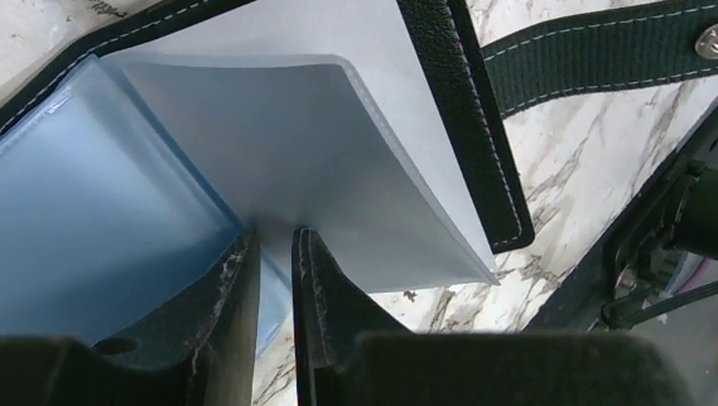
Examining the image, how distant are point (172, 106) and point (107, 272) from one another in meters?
0.045

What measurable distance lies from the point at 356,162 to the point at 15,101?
0.075m

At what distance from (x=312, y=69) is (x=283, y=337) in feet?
0.344

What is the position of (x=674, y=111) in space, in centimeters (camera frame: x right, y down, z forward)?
(21.2, -6.2, 38.5)

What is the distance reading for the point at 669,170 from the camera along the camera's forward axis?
1.328ft

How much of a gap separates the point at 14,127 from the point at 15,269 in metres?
0.032

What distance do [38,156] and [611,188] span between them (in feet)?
1.061

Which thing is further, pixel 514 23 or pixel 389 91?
pixel 514 23

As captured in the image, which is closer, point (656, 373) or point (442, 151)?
point (656, 373)

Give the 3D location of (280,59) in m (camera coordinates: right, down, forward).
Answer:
(-0.016, -0.030, 0.112)

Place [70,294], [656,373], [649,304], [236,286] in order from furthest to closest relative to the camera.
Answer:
[649,304]
[70,294]
[236,286]
[656,373]

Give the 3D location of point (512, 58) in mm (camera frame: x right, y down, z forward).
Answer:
(38, -36, 139)

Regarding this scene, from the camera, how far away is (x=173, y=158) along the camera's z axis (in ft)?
0.433

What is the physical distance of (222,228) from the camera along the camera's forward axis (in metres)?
0.149

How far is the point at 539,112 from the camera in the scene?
0.260m

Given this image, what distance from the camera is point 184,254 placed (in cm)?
14.4

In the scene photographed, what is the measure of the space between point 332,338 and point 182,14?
75 mm

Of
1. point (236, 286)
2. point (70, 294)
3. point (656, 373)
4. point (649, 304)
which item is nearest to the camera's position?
point (656, 373)

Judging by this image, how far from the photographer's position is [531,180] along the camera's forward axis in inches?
10.79

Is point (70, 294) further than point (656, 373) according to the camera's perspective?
Yes

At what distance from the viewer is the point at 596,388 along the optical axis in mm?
35

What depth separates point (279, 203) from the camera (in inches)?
5.52

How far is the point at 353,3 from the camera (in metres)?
0.106
